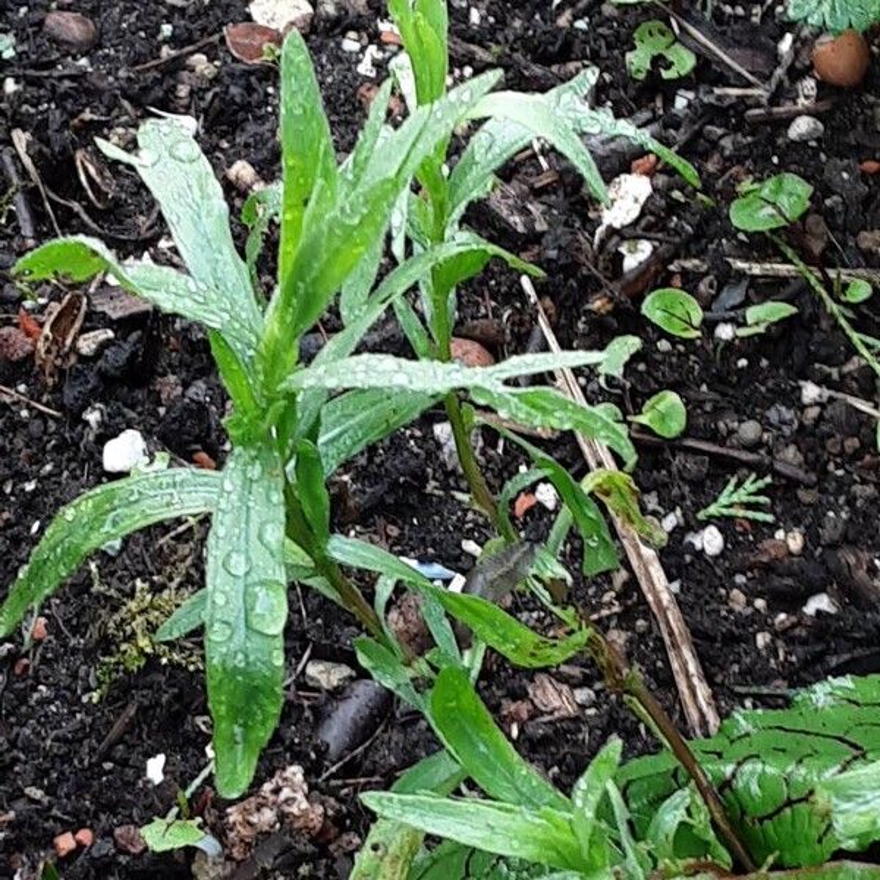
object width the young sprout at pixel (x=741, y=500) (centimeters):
1.1
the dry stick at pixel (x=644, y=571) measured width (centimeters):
0.7
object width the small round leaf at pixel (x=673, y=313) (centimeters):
1.1
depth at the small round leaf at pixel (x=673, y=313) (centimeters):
61.4
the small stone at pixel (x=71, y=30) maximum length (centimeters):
1.6
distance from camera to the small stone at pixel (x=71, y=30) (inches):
26.3
